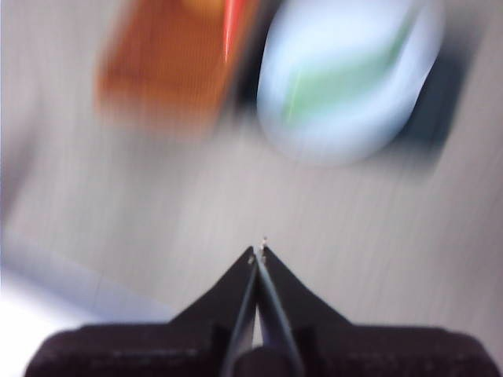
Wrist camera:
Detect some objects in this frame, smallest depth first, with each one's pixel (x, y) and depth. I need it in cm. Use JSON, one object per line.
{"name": "white plate", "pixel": [313, 34], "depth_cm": 48.3}
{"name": "orange tray", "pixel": [167, 57], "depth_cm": 54.3}

